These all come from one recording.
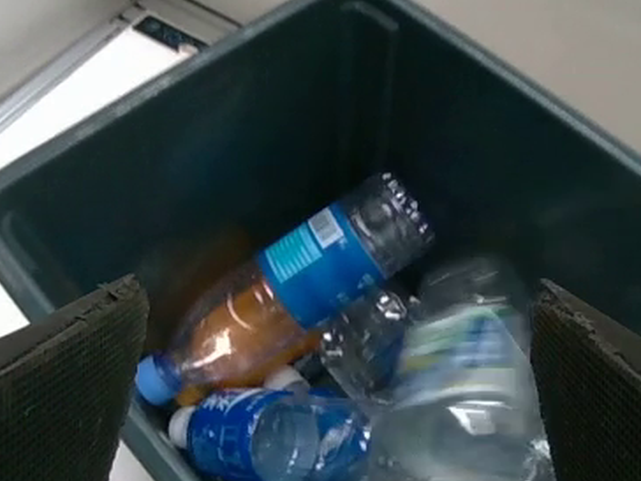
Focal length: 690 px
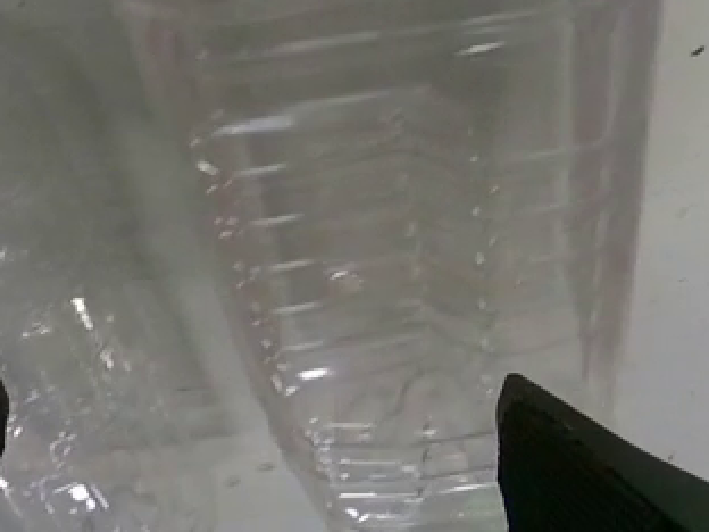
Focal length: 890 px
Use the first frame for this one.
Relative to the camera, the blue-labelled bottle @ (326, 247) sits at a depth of 43.7 centimeters.
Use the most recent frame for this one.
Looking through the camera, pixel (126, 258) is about 25.1 centimeters away.
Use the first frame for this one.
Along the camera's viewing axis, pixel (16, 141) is 77.9 centimeters out.
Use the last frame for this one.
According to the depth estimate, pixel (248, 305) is 26.7 centimeters from the camera.
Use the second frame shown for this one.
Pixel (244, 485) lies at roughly 33.3 centimeters from the camera.
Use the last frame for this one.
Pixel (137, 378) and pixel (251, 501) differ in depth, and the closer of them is pixel (137, 378).
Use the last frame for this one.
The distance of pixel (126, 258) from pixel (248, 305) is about 4.0 centimeters.
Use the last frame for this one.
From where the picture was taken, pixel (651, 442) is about 32.7 centimeters away.
